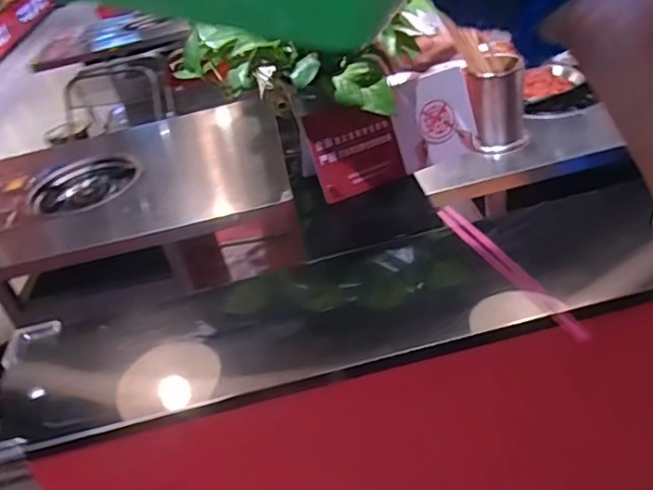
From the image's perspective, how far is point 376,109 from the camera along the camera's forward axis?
0.598 metres

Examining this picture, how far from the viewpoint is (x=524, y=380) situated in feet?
3.923

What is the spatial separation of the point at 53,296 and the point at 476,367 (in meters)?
1.165

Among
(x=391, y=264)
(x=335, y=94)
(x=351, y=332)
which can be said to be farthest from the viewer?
(x=351, y=332)

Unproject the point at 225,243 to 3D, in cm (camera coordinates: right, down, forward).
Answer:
(-38.4, -0.5, 221.6)

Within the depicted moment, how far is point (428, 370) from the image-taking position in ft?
4.229

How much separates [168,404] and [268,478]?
1.964ft

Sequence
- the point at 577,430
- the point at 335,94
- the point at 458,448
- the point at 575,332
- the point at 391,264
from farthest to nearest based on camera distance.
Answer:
the point at 458,448
the point at 577,430
the point at 391,264
the point at 335,94
the point at 575,332

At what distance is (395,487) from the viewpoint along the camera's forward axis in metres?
1.296

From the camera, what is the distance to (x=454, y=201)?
60.52 inches

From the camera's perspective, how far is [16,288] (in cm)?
165.5

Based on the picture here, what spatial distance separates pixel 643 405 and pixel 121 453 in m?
1.043

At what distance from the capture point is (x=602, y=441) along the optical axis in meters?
1.113

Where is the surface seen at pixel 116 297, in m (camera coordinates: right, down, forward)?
(-0.556, 0.139, 1.537)

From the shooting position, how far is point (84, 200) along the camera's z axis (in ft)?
5.379

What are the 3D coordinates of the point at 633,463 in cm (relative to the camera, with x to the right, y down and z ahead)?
(56.8, 40.5, 107.6)

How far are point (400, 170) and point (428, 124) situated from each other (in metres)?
0.061

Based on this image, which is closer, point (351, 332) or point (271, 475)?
point (271, 475)

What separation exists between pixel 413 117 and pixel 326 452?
3.066 feet

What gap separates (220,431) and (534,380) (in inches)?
27.67

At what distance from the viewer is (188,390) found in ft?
6.084

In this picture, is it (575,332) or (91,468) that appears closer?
(575,332)

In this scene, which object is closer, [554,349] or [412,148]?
[412,148]
